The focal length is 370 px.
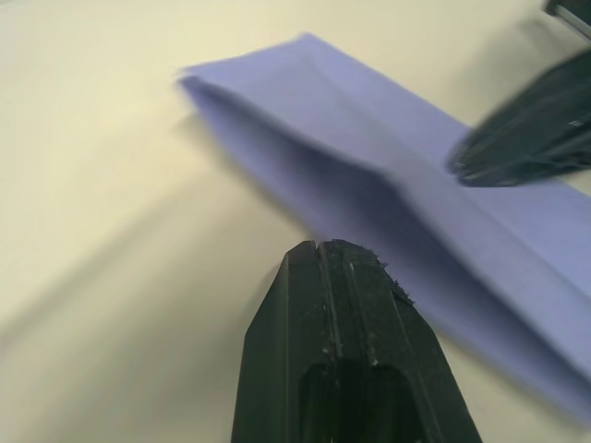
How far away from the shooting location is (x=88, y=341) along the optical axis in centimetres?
8.0

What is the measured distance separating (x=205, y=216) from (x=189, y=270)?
1.7 cm

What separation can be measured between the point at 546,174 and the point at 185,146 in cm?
10.1

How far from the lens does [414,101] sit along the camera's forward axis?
14.1 cm

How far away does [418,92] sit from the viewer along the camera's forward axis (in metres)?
0.15

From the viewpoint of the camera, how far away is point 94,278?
0.09 meters

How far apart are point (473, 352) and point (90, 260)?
98 millimetres

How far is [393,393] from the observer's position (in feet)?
0.18

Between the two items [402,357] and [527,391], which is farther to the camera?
[527,391]

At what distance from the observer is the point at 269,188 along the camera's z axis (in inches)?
4.27

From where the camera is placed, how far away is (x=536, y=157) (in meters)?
0.09

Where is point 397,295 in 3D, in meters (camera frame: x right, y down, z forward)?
(0.019, 0.014, 0.067)

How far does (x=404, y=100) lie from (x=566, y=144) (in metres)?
0.07

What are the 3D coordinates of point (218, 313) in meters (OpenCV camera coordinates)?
(-0.019, 0.022, 0.087)

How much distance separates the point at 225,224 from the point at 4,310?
0.06m

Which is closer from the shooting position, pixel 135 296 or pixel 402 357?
pixel 402 357

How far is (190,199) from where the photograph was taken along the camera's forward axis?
103 millimetres

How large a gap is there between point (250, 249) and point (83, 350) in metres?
0.04

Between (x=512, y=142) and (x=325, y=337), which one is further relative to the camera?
(x=512, y=142)

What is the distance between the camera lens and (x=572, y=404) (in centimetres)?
8.8

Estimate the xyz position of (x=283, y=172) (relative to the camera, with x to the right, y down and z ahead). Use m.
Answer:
(-0.004, -0.015, 0.111)
